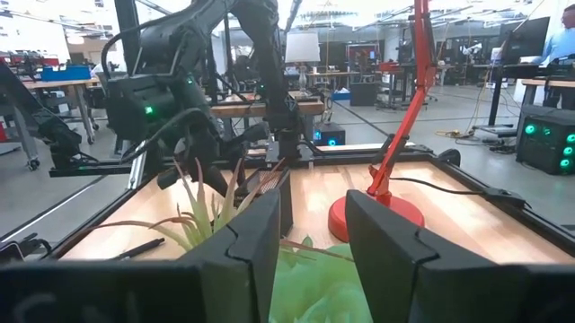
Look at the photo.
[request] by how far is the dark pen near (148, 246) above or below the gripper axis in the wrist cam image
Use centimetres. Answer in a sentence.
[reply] In the wrist camera image, the vertical offset of the dark pen near (148, 246) from the gripper's pointing line is 21.8 centimetres down.
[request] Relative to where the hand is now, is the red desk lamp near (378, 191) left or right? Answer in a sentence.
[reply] To center on the red desk lamp near (378, 191), the arm must translate right.
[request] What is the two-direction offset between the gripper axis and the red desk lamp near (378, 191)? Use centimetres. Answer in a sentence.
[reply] The alignment correction needed for the red desk lamp near (378, 191) in the gripper's own frame is 13.1 centimetres right and 15.0 centimetres down.
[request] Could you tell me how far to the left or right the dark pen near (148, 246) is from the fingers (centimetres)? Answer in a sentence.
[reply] The side-to-side move that centers the gripper on the dark pen near (148, 246) is 22.0 centimetres left.
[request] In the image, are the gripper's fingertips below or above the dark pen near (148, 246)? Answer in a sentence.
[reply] In the image, the gripper's fingertips are above the dark pen near (148, 246).
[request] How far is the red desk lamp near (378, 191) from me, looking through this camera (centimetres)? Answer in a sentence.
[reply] From where the picture was taken, the red desk lamp near (378, 191) is about 45.8 centimetres away.
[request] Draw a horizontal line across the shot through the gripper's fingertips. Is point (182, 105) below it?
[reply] No.
